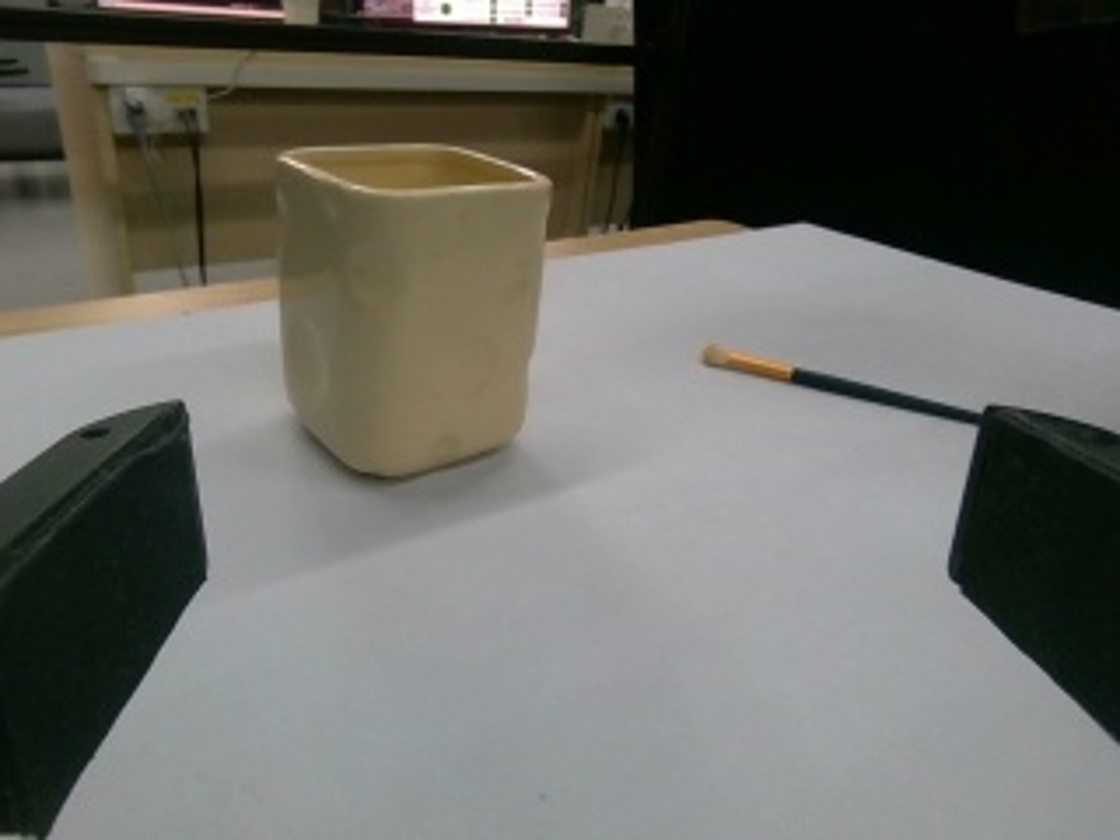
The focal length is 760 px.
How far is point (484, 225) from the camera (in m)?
0.256
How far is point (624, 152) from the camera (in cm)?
198.1
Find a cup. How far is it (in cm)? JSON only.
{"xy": [411, 306], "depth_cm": 25.6}
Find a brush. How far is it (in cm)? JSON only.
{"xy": [845, 390], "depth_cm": 39.8}
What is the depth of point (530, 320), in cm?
29.1
